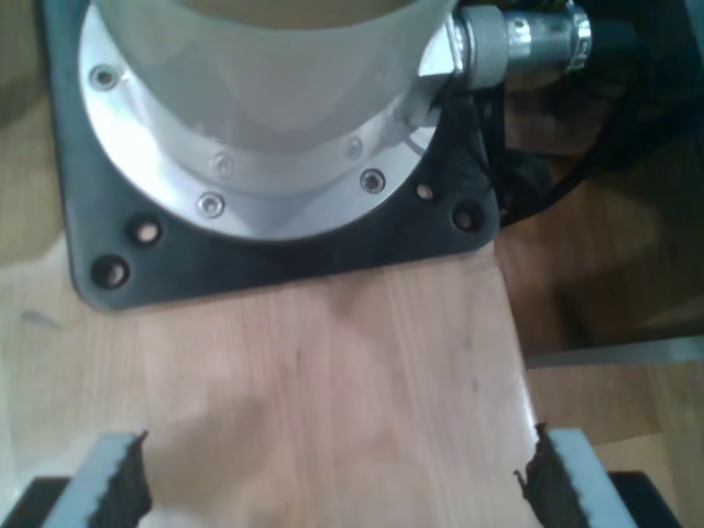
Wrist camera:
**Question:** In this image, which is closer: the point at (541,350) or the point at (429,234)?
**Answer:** The point at (429,234)

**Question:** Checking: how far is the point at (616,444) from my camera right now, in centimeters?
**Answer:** 101.9 cm

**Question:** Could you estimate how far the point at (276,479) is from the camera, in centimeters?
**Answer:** 22.2 cm

